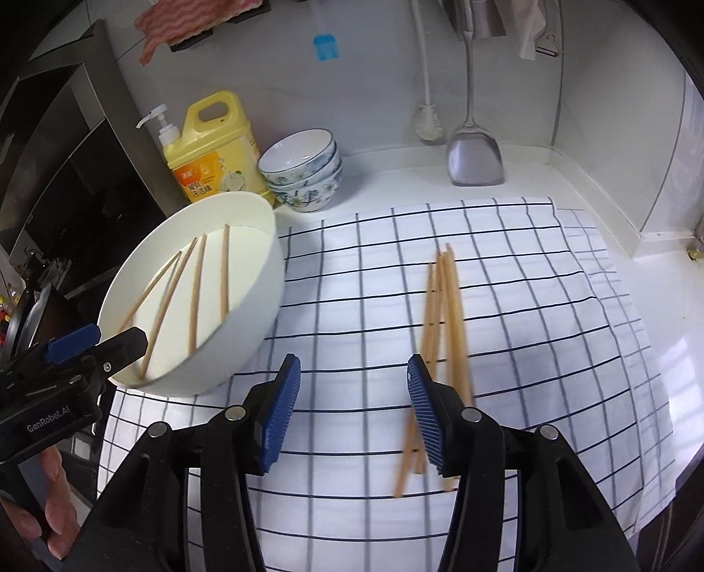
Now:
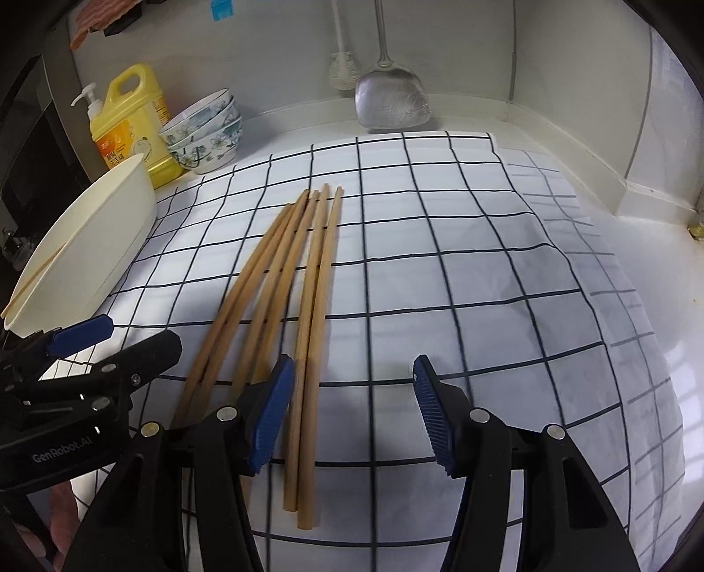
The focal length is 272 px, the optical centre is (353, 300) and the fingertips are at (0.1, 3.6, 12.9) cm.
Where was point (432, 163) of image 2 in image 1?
[518, 229]
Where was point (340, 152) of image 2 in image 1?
[453, 215]
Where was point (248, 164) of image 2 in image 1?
[371, 216]
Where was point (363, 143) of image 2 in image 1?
[468, 208]
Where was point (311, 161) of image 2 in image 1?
[432, 221]
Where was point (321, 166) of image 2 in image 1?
[441, 227]
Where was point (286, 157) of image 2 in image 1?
[408, 214]
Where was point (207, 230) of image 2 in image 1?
[361, 281]
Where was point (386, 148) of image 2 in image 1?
[485, 214]
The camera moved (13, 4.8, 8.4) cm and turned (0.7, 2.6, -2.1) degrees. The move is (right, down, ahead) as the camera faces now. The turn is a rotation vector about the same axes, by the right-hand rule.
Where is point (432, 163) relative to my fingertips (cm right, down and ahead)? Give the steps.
Match in image 1: (518, 229)
Lens distortion: large, but it has little effect on this depth
With the camera's turn undone = (518, 229) rotated by (-0.7, -2.6, 2.1) degrees = (503, 240)
Shift in y = 240 - 163 = 77 px
Pixels from centre = 240 - 300 = -60 px
Depth = (focal length * move down - pixels from centre * move ahead) / shift = (272 * 4.8 - (-60) * 8.4) / 77 = (1305.6 - (-504)) / 77 = 1809.6 / 77 = 23.5 cm
Right of the camera ≈ 7.8 cm
Down from the camera ≈ -13.5 cm
From the fingertips = (right, down, depth) - fingertips = (7.8, -13.5, 23.5) - (0.1, 3.6, 12.9) = (7.7, -17.1, 10.6) cm
Between the fingers? no
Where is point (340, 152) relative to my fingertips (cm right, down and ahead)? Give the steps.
Match in image 1: (453, 215)
Lens distortion: too large to triangulate
Depth ≈ 24.4 cm
Right of the camera ≈ -1.3 cm
Down from the camera ≈ -14.9 cm
From the fingertips = (right, down, depth) - fingertips = (-1.3, -14.9, 24.4) - (0.1, 3.6, 12.9) = (-1.4, -18.5, 11.5) cm
Between the fingers? no
